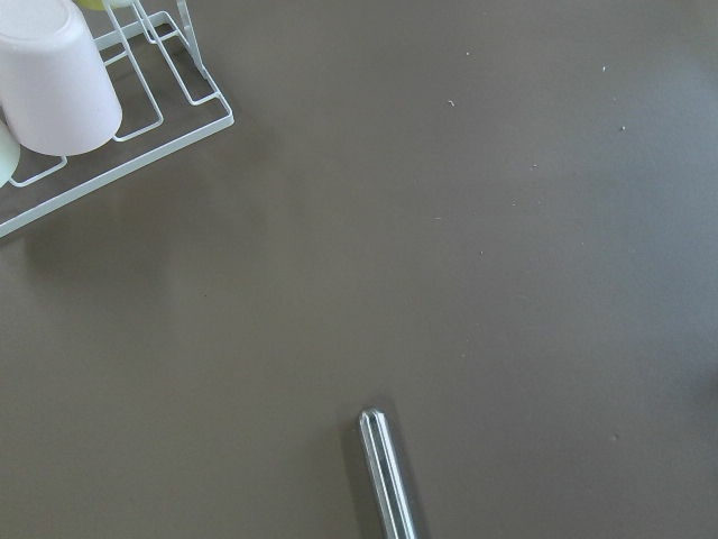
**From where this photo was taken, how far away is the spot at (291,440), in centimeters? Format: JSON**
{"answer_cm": 40.2}

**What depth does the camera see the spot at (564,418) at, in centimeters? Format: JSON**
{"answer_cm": 43.1}

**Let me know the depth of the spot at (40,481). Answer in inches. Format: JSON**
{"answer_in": 14.7}

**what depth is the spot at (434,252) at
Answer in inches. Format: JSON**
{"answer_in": 18.2}

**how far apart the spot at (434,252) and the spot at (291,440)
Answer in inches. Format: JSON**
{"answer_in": 7.8}

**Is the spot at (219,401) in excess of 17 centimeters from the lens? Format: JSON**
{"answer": true}

